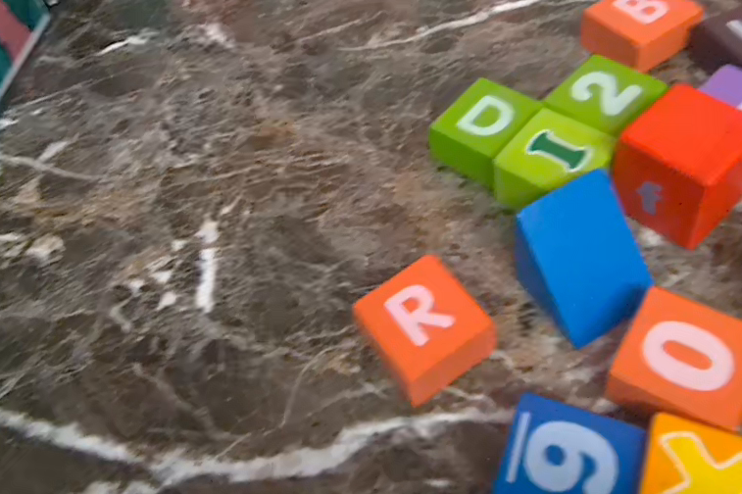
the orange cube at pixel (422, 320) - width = 30 mm
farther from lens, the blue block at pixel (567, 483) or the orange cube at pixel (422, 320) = the orange cube
